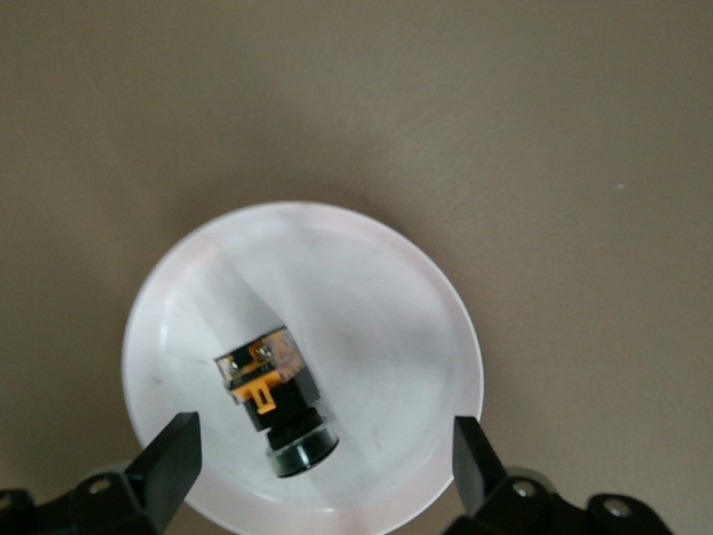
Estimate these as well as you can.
Q: Would you say the end effector should go up or down, in its camera view, to point directly at the white plate at (380, 323)?
Options: down | up
A: up
Q: Checking: how far is the white plate at (380, 323) from my camera right now?
Options: 0.23 m | 0.12 m | 0.07 m
A: 0.23 m
Q: Which way should I jog the tool to line it up with the white plate at (380, 323), left or right?
Options: left | right
A: right
